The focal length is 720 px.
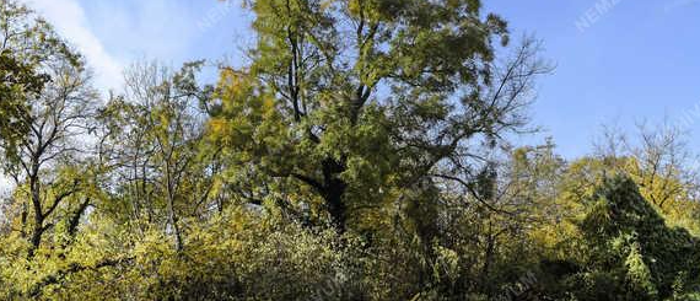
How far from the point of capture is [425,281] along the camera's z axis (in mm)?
23420

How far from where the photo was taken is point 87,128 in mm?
25835

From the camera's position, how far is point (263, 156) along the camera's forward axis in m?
24.0

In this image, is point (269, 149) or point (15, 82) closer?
point (15, 82)

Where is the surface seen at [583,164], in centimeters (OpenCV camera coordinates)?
(1283, 73, 4264)

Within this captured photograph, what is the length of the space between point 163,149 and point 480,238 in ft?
38.8

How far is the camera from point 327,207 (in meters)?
26.1

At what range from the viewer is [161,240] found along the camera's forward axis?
23.3 meters

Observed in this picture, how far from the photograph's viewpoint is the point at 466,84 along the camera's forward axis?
25191mm

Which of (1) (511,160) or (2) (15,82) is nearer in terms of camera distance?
(2) (15,82)

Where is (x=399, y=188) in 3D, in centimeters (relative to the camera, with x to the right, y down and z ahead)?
(155, 123, 2396)

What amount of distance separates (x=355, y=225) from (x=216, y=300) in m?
5.78

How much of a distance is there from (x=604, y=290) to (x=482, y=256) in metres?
4.62

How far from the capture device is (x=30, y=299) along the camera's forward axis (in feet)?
71.9

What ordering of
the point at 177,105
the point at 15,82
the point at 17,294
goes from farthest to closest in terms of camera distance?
the point at 177,105 > the point at 17,294 > the point at 15,82

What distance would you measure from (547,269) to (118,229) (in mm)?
14895

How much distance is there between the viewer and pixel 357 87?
25293mm

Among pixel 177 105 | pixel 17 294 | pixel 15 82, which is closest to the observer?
pixel 15 82

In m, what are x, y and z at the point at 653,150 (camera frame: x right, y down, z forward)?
(17.52, -0.03, 45.36)

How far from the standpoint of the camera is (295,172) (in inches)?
986

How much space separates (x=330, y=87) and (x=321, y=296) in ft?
23.4

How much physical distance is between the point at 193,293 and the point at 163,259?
4.83 feet

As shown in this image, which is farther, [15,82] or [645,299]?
[645,299]
